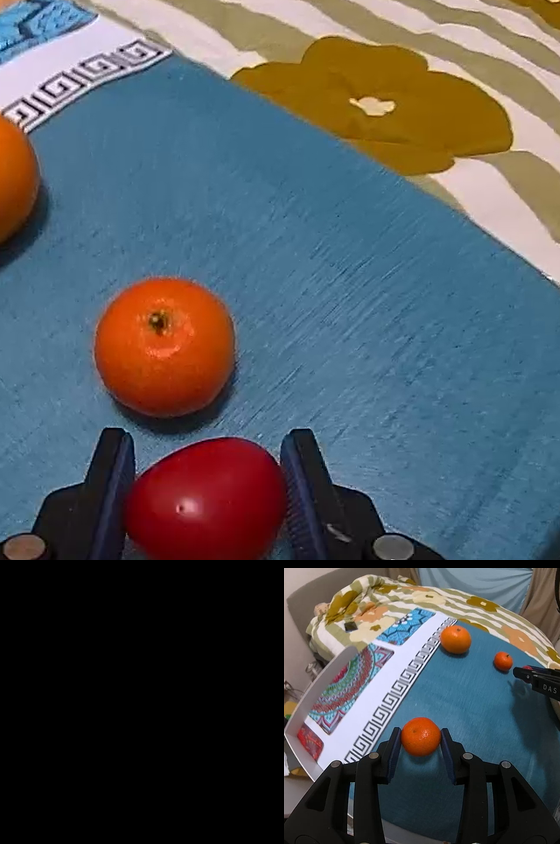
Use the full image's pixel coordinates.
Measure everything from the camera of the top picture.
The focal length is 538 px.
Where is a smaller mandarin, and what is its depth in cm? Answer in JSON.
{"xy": [164, 344], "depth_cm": 13.3}
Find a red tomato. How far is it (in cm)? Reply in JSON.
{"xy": [207, 509], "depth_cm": 10.3}
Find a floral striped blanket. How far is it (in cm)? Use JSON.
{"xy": [376, 1], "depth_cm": 64.0}
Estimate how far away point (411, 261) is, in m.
0.180
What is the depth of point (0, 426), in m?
0.152
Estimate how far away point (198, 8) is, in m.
0.643
